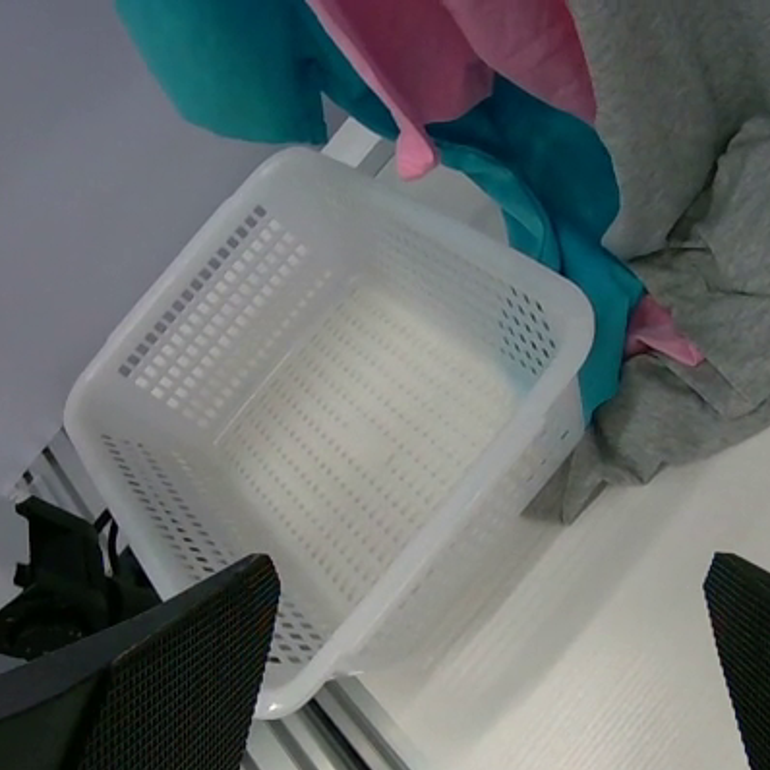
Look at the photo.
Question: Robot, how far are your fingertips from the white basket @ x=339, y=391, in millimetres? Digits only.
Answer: 438

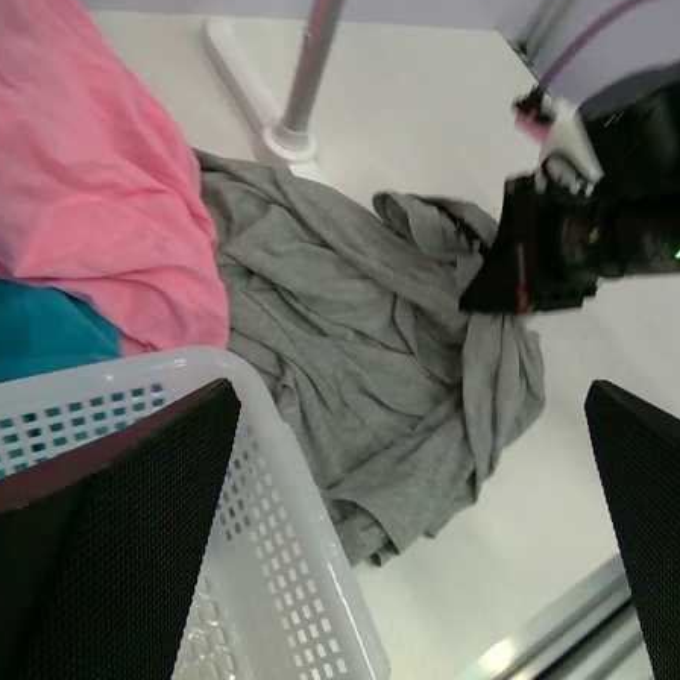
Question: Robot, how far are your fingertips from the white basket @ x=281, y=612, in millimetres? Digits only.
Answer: 248

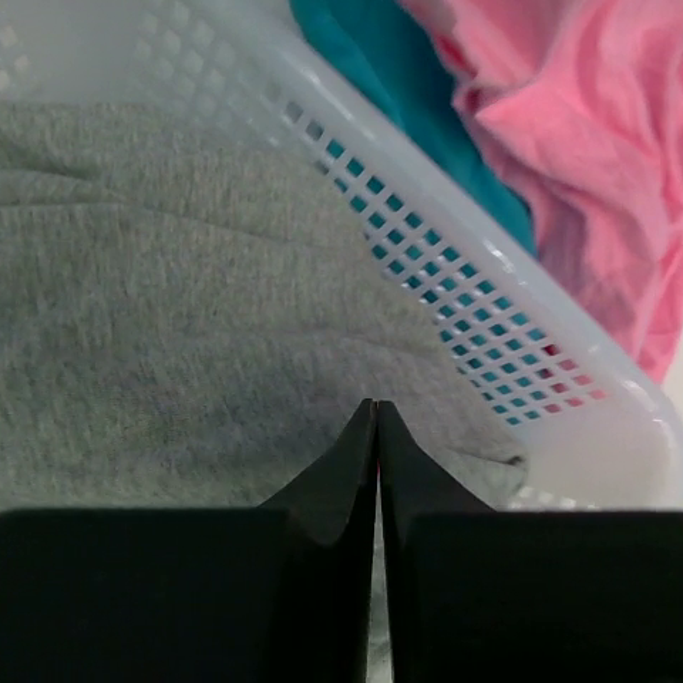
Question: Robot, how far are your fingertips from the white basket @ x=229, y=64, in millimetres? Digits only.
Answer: 153

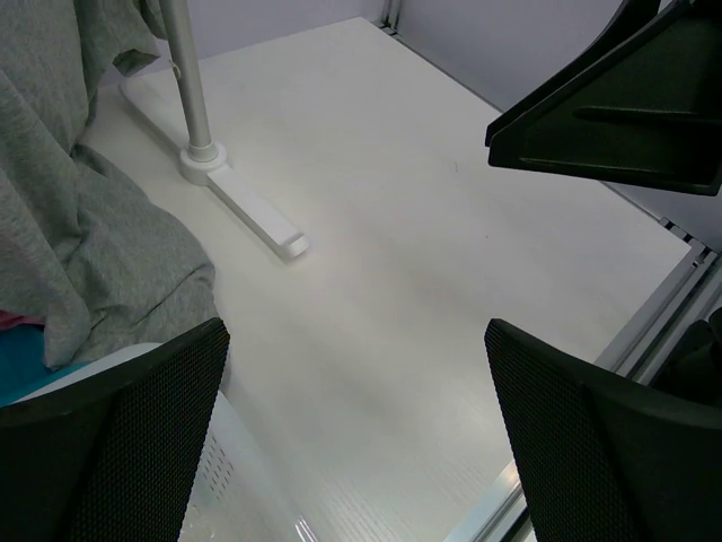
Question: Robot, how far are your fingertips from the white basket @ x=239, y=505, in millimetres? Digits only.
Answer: 213

